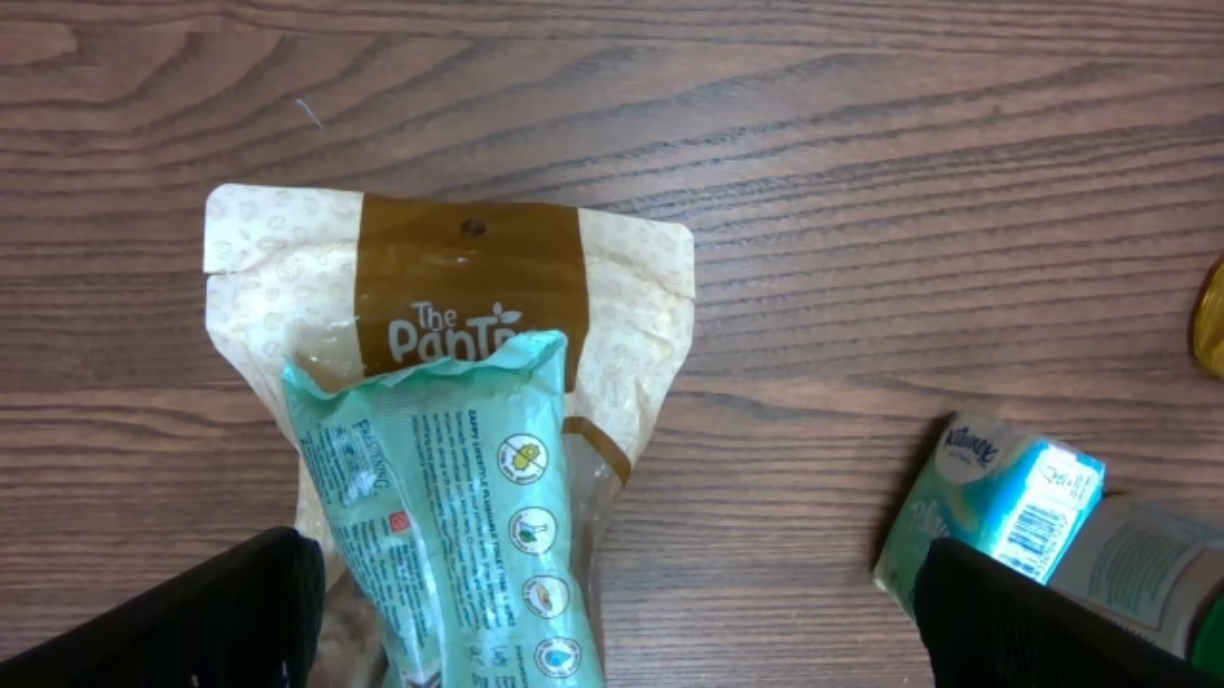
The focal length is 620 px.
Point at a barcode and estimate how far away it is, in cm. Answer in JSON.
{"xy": [1035, 541], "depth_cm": 19.0}
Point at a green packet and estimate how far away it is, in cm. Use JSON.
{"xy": [431, 442], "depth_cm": 15.7}
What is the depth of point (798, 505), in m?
0.240
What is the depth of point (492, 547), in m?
0.160
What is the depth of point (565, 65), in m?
0.218
